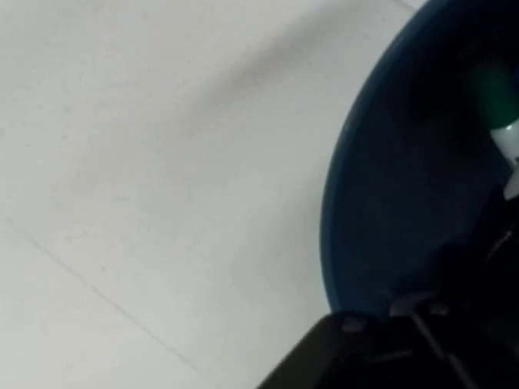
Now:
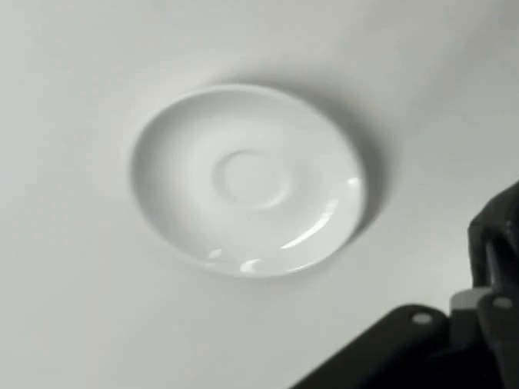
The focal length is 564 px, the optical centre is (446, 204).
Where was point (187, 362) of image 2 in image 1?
out of view
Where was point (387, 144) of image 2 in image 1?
out of view
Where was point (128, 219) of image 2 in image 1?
out of view
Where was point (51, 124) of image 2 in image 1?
out of view
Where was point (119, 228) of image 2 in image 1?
out of view
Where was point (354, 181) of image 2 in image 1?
out of view
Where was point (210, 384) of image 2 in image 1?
out of view
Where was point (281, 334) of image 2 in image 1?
out of view
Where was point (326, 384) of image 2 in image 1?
on the gripper
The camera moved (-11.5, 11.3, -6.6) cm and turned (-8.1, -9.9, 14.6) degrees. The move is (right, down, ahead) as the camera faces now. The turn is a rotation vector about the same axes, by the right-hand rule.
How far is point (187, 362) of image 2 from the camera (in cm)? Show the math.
In image 1: out of view, so can't triangulate
Depth by eye ≈ 40.0 cm
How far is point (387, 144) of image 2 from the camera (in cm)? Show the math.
In image 1: out of view, so can't triangulate
Depth by eye ≈ 32.5 cm
